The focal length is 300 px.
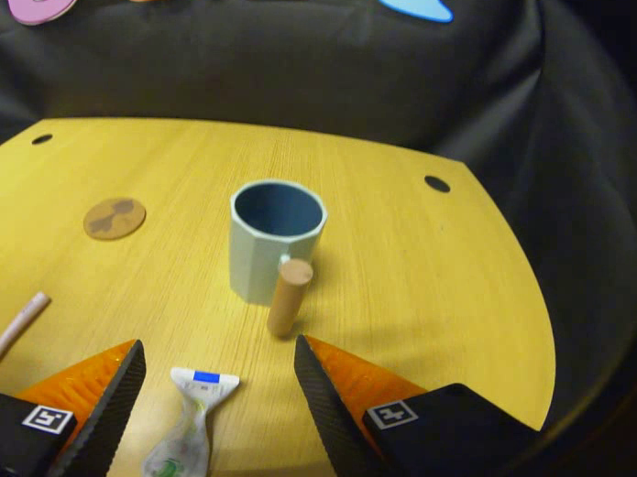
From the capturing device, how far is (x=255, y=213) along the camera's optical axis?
0.891 ft

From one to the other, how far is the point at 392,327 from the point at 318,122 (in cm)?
50.6

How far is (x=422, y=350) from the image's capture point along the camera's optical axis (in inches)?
10.56

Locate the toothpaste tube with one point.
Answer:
[184,452]

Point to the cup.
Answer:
(275, 235)

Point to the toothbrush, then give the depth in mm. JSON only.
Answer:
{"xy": [5, 339], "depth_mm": 150}

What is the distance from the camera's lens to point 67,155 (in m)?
0.399

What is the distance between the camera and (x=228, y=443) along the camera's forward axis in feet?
0.560

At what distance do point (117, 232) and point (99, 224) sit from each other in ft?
0.109

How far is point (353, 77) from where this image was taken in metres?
0.529

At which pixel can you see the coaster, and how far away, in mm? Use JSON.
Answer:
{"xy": [114, 218], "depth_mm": 309}

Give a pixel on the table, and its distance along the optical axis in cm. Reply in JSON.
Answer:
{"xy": [441, 296], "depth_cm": 32.4}

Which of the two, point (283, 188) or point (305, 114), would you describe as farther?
point (305, 114)

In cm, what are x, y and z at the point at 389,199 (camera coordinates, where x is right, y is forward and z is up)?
(11.4, 45.4, 6.6)

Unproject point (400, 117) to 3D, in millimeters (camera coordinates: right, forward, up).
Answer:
(205, 605, 294)

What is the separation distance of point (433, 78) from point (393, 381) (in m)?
0.659

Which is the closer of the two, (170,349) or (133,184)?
(170,349)

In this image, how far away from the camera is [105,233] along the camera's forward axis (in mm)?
290

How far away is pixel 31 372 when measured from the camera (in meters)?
0.148

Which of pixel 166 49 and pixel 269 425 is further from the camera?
pixel 166 49

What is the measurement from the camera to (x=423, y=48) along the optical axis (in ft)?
1.554

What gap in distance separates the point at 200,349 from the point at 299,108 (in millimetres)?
554
